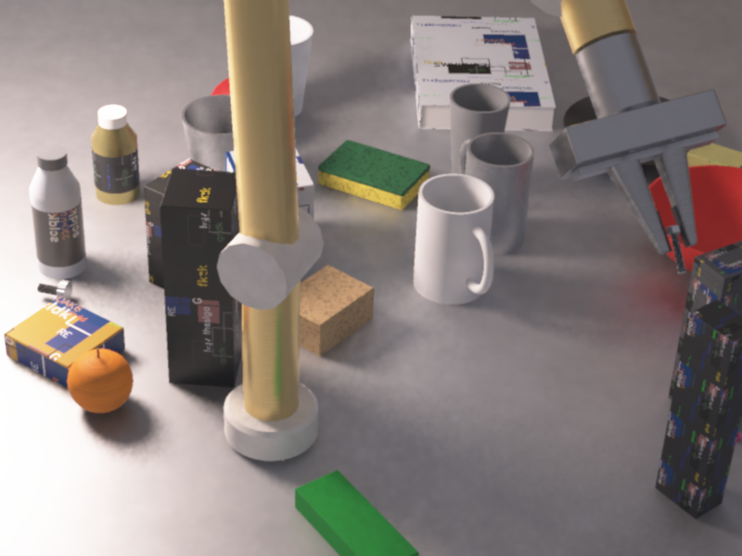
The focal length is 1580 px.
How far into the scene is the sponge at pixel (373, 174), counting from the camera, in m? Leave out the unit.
1.8
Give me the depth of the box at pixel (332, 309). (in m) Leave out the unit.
1.5
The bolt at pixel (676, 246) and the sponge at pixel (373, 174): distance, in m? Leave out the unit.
0.7
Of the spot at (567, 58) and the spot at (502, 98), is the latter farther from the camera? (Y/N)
N.
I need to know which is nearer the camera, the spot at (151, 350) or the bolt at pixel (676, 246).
bolt at pixel (676, 246)
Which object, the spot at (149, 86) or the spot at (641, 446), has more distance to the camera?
spot at (149, 86)
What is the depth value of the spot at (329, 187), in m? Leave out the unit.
1.8
